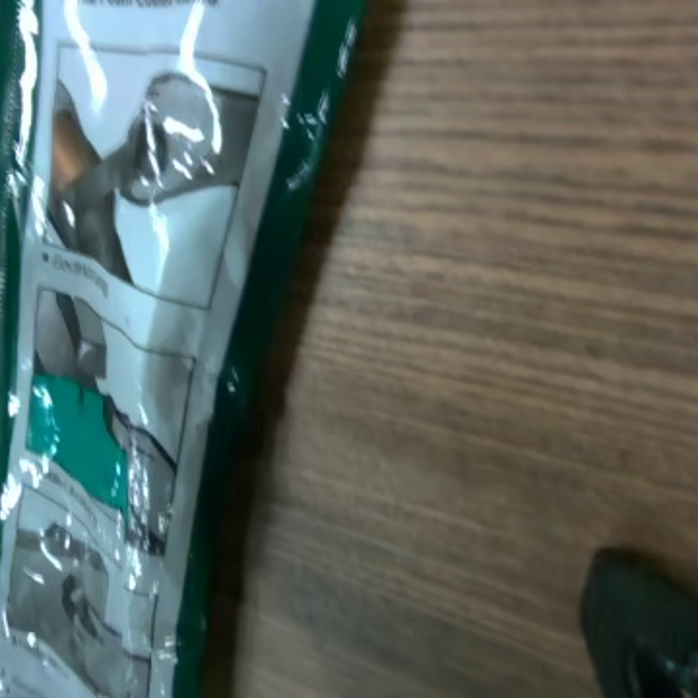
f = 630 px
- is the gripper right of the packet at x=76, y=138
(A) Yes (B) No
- A
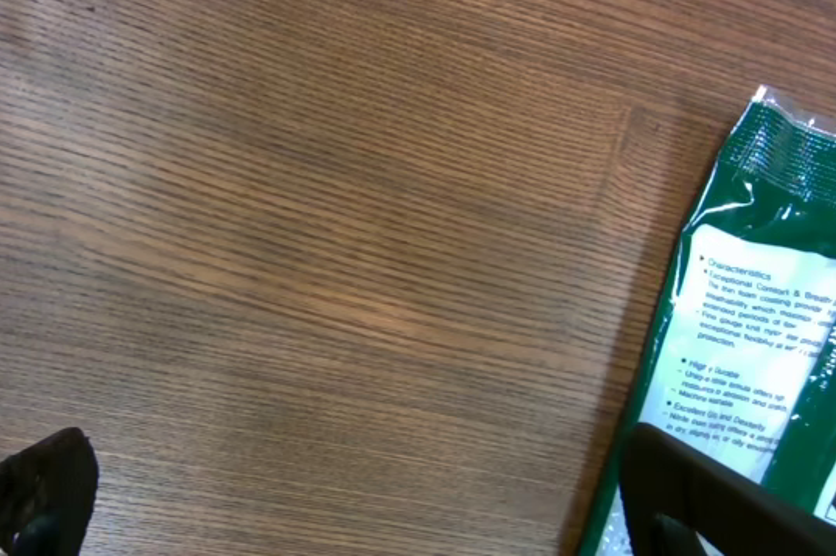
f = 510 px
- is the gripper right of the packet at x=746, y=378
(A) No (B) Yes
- A
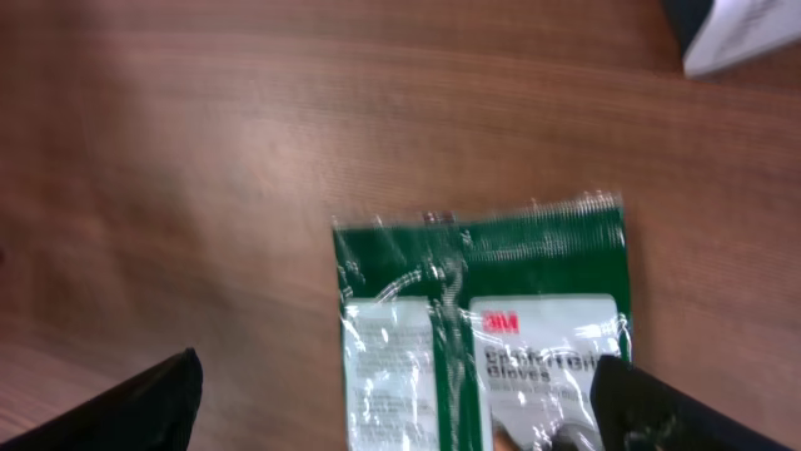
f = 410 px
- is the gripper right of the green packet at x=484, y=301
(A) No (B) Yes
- A
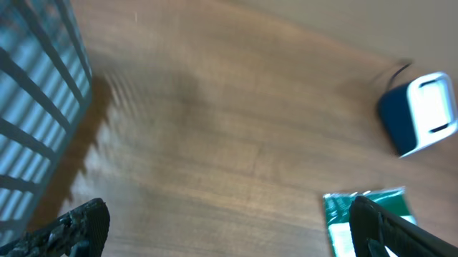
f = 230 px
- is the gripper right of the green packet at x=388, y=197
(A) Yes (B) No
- B
